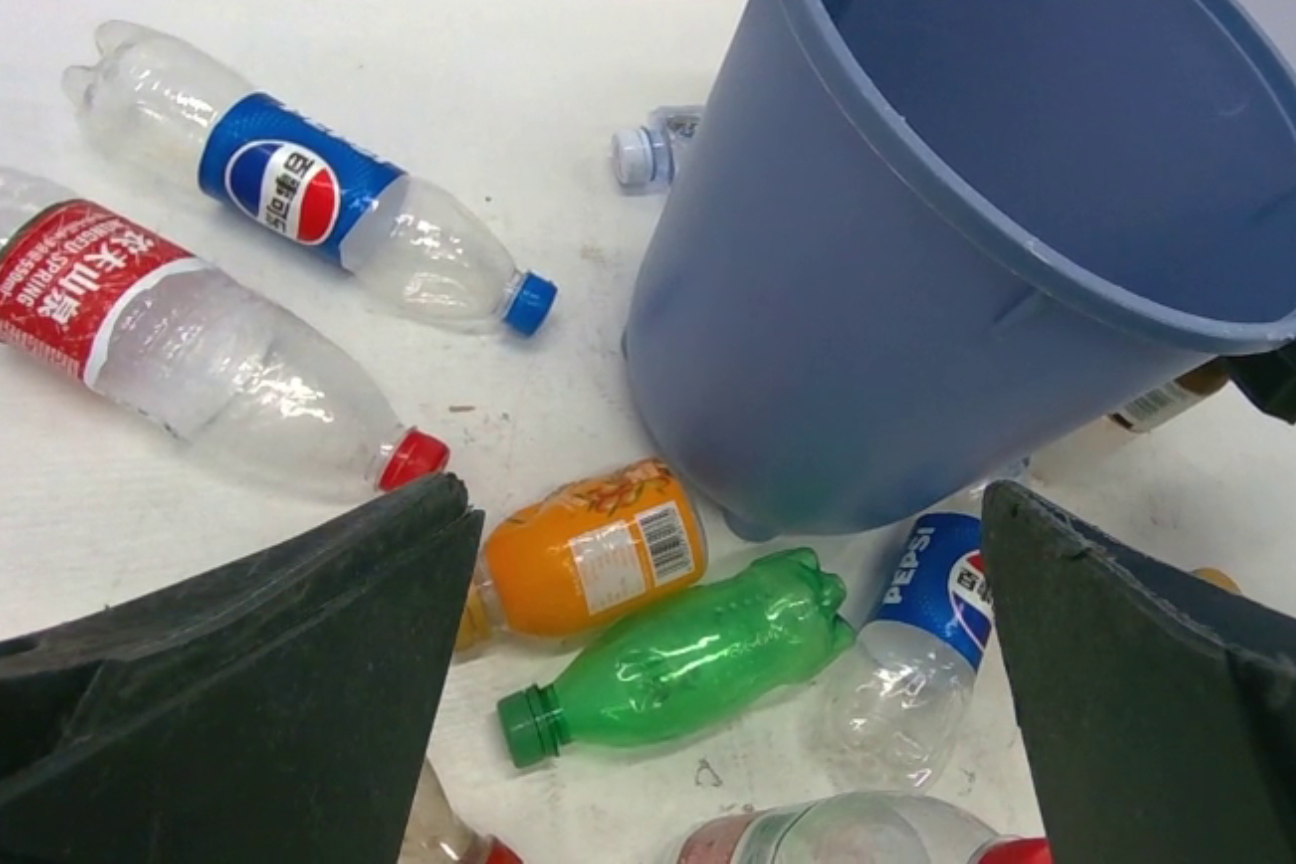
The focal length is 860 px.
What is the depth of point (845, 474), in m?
0.374
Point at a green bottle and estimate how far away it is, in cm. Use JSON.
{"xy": [747, 634], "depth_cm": 38.3}
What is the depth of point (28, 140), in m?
0.410
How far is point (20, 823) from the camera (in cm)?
6.0
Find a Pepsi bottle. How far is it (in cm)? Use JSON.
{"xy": [174, 112], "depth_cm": 39.0}
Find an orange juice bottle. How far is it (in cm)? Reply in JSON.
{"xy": [596, 550], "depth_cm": 36.6}
